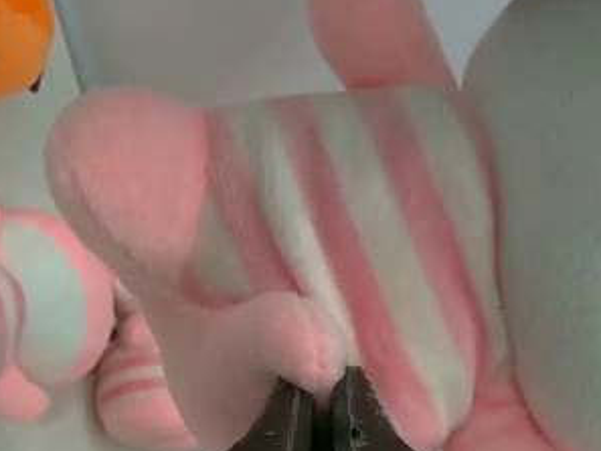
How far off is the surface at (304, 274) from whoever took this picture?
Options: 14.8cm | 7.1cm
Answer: 14.8cm
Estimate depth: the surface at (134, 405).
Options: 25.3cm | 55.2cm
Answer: 55.2cm
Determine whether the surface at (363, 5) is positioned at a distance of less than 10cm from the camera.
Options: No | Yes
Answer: No
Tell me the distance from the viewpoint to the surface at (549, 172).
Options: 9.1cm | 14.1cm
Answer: 14.1cm
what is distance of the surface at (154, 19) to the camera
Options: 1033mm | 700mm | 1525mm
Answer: 700mm
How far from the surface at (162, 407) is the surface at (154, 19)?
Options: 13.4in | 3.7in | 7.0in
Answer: 13.4in
